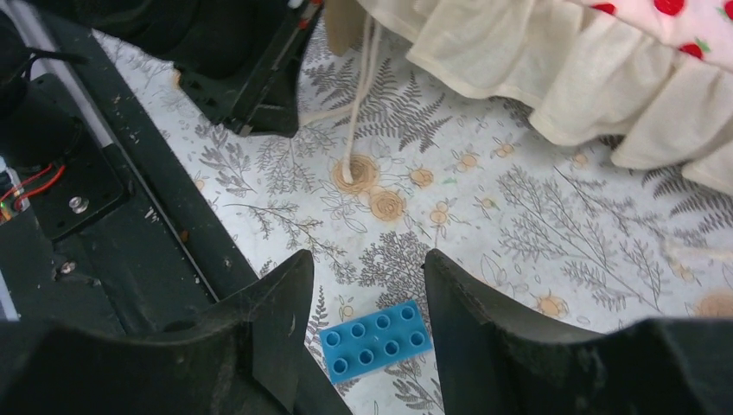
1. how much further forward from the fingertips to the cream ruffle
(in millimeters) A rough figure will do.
169
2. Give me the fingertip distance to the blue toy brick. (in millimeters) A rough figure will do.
96
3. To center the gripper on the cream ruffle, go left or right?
right
